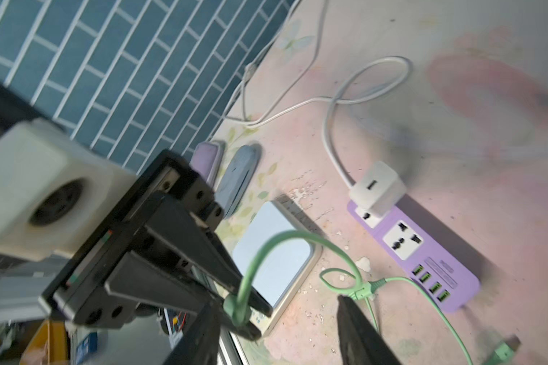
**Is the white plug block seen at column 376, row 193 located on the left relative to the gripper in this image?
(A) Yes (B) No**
B

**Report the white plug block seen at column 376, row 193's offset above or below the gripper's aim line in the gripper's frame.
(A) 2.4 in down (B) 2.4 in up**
A

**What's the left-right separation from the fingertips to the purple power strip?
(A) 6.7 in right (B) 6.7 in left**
A

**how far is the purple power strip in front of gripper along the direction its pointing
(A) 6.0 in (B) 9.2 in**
A

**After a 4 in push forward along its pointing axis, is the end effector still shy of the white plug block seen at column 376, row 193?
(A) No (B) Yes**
B

